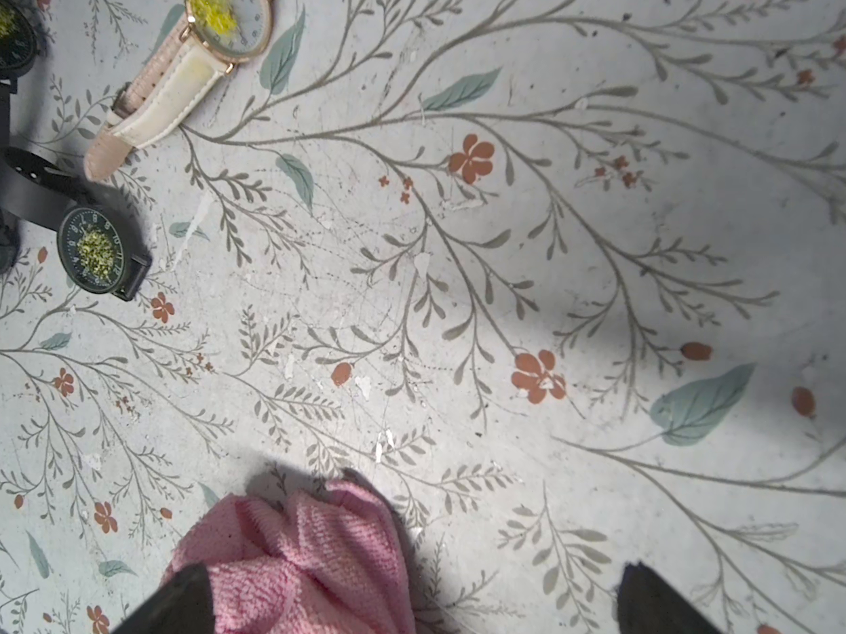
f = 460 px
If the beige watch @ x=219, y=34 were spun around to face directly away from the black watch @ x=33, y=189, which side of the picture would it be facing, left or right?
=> right
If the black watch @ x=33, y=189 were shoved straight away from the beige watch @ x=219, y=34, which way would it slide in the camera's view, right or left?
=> left
